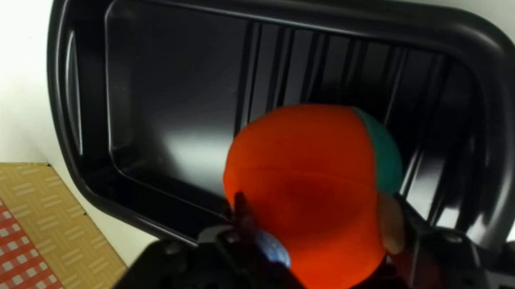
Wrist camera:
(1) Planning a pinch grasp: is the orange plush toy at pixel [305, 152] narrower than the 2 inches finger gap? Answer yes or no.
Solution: no
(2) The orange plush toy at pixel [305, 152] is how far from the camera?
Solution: 6 inches
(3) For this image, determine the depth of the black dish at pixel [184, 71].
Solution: 9 inches
